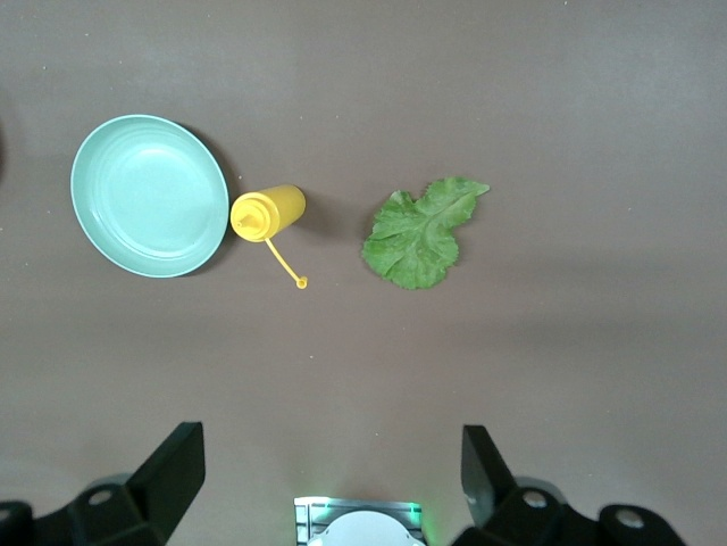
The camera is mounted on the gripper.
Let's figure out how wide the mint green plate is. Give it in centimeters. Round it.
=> ~20 cm
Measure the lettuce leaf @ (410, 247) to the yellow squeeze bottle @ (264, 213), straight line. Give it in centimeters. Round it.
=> ~21 cm
